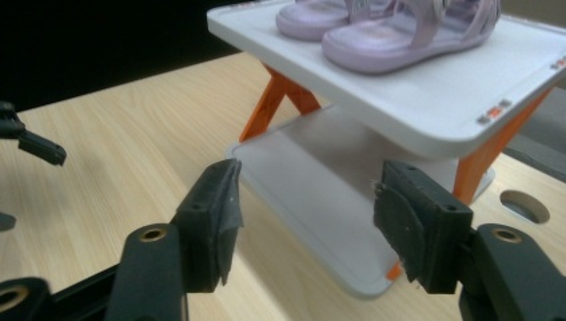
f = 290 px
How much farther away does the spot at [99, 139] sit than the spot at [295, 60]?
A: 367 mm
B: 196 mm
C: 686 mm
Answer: B
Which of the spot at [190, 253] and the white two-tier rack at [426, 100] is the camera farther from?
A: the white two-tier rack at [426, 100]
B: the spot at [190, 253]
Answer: A
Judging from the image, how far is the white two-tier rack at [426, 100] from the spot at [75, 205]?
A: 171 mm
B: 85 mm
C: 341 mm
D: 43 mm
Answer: C
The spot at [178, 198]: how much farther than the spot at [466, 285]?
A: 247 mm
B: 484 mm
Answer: A
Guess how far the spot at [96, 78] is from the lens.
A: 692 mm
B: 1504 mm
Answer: A
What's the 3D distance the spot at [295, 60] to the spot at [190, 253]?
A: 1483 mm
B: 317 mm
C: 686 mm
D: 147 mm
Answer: D
